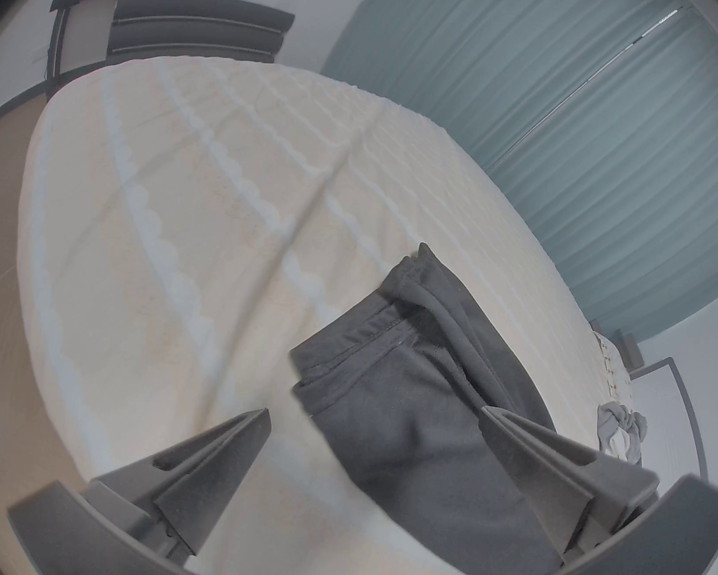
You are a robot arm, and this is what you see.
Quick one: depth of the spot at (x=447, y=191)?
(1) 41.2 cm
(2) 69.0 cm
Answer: (1) 41.2 cm
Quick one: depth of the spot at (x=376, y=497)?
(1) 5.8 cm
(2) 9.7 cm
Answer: (2) 9.7 cm
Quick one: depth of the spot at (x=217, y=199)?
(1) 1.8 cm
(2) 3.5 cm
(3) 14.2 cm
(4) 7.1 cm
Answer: (3) 14.2 cm
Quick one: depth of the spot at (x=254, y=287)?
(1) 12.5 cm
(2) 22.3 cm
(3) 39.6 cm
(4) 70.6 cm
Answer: (1) 12.5 cm
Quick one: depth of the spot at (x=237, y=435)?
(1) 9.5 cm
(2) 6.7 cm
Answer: (2) 6.7 cm
